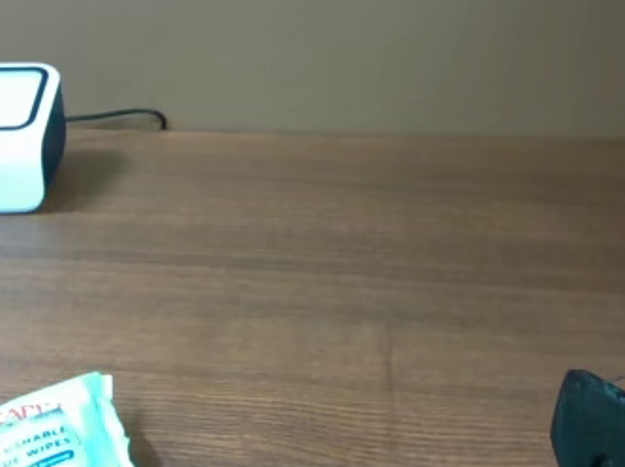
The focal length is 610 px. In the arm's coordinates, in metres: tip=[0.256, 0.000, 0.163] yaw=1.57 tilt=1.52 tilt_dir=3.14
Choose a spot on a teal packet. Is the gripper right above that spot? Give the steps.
Teal packet: pixel (47, 464)
Where the gripper would land: below the picture
Offset right in the picture ≈ -0.086 m
Offset up in the picture ≈ 0.097 m
Picture right, in the arm's axes = (cos(yaw), sin(yaw)) = (cos(1.57), sin(1.57)) = (0.001, 1.000)
Picture up, in the arm's axes = (-sin(yaw), cos(yaw)) = (-1.000, 0.001)
Move = offset right × picture right + offset up × picture up = -0.086 × (0.001, 1.000) + 0.097 × (-1.000, 0.001) = (-0.097, -0.086) m
Target = tip + move = (0.256, 0.000) + (-0.097, -0.086) = (0.159, -0.086) m
Length of the move = √((-0.097)² + (-0.086)²) = 0.130 m
Lined up (within 0.02 m)? 0.130 ≥ 0.02, so no
